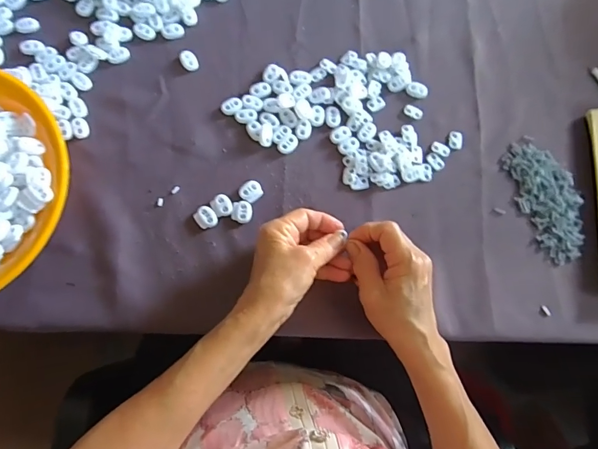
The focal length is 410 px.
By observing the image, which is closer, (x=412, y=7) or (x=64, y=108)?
(x=64, y=108)

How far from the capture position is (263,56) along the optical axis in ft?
1.497

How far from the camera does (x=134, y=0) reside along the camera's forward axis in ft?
1.487

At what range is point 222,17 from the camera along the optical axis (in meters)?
0.469

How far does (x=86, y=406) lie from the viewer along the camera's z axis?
1.250ft

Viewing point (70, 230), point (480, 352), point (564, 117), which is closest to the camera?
point (70, 230)

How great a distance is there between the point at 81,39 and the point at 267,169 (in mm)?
250

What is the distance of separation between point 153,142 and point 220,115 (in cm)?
7.6

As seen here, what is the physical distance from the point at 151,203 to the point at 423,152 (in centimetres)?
29.1

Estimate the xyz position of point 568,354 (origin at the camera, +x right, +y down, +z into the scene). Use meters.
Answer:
(0.497, 0.241, 0.777)

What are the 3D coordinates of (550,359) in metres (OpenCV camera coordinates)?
(0.482, 0.260, 0.803)

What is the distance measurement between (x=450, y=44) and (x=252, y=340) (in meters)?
0.402

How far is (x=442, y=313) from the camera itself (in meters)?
0.413

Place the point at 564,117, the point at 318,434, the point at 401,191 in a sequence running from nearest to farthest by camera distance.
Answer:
the point at 318,434 → the point at 401,191 → the point at 564,117

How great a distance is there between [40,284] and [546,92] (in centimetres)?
58.2

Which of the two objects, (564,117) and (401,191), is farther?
(564,117)

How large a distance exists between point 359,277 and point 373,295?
0.82 inches

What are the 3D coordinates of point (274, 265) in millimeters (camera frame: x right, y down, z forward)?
(-21, 33, 330)

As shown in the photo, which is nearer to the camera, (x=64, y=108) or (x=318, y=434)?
(x=318, y=434)

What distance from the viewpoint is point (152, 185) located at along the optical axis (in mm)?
410

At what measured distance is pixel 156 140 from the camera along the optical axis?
424 mm

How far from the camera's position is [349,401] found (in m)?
0.382

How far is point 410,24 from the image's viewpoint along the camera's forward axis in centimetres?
49.2
